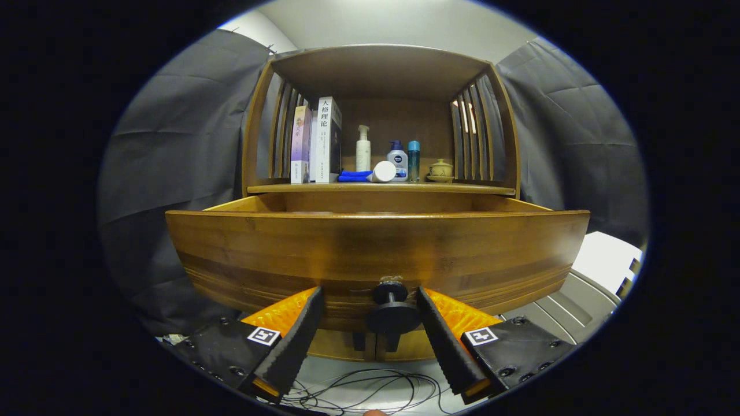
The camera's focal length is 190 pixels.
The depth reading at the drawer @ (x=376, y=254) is 13.3 centimeters.
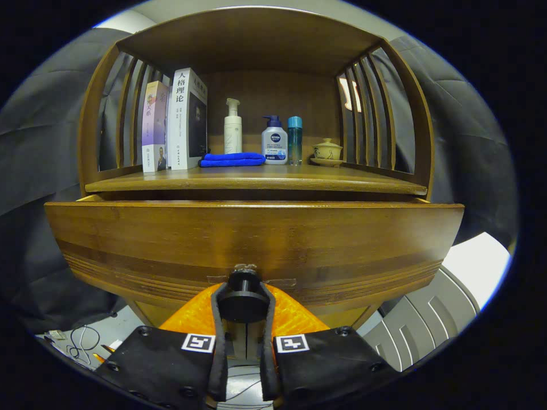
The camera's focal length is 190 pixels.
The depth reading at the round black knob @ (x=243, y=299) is 10.1 centimeters.
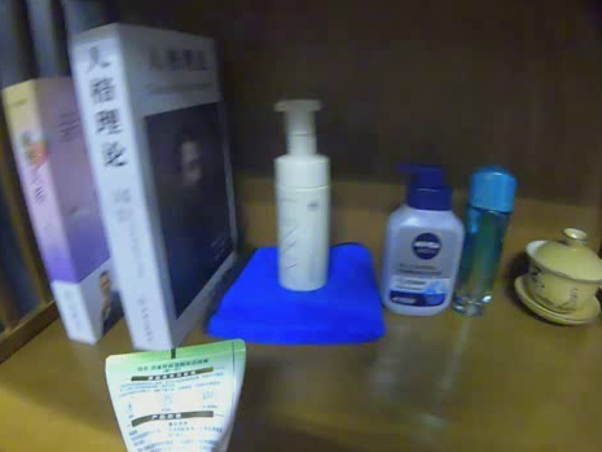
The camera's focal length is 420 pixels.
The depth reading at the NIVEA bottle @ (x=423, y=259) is 32.4 centimeters.
